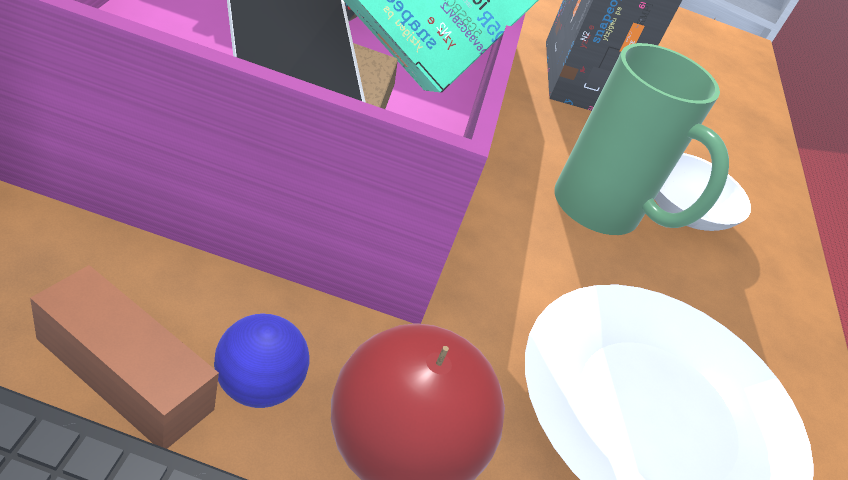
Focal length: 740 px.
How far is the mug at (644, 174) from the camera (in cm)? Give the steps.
Physical span ~ 12.2 cm
Edge pixels: (615, 234), (699, 65)
Span in pixels = sqrt((699 - 615)**2 + (234 - 65)**2) = 189 px
Depth = focal length * physical span / span in pixels = 740 * 12.2 / 189 = 47.8 cm
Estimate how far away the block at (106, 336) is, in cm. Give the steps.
Physical span ~ 8.9 cm
Edge pixels: (50, 286), (200, 420)
Span in pixels = sqrt((200 - 50)**2 + (420 - 286)**2) = 201 px
Depth = focal length * physical span / span in pixels = 740 * 8.9 / 201 = 32.8 cm
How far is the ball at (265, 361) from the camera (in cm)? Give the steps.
Physical span ~ 4.1 cm
Edge pixels: (214, 361), (308, 361)
Span in pixels = 308 - 214 = 94 px
Depth = focal length * physical span / span in pixels = 740 * 4.1 / 94 = 32.3 cm
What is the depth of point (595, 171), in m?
0.487
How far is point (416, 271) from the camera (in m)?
0.384
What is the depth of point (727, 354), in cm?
44.0
